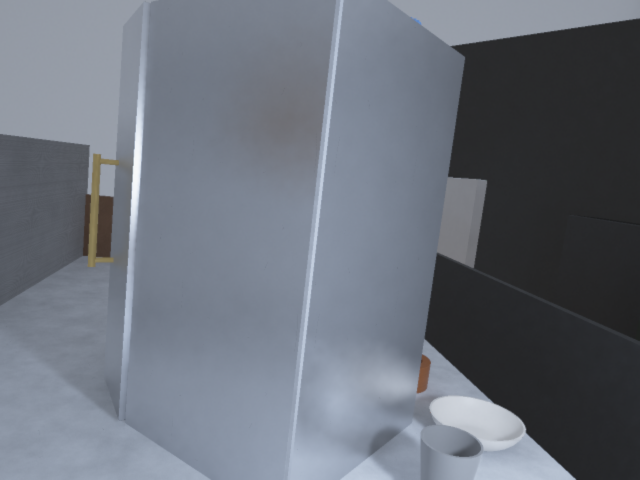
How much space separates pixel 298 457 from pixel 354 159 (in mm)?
322

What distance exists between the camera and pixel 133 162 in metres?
0.64

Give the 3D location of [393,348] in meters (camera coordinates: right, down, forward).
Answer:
(0.101, 0.149, 0.676)

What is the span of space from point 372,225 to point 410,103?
0.517 ft

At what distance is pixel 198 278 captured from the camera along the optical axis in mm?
583

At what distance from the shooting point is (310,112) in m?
0.48

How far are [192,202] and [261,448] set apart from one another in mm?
288

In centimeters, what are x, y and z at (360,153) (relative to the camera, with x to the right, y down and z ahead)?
(4.3, -9.2, 52.5)

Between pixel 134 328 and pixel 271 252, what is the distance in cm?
27.1

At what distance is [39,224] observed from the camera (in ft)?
4.25

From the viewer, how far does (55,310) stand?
1117mm

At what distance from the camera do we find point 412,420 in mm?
788

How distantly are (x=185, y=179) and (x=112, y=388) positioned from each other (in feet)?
1.19

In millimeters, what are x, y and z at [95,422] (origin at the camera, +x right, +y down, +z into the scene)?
(-309, 252, 680)

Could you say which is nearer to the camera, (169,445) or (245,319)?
(245,319)

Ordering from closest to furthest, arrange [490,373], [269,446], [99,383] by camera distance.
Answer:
1. [269,446]
2. [99,383]
3. [490,373]

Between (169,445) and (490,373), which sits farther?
(490,373)

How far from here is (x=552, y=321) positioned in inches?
42.50

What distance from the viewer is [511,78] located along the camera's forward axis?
392.8 cm

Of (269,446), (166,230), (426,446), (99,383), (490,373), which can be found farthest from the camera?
(490,373)

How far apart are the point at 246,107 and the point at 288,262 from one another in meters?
0.17

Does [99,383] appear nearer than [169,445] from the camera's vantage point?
No

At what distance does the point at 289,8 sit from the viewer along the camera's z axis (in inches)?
19.13
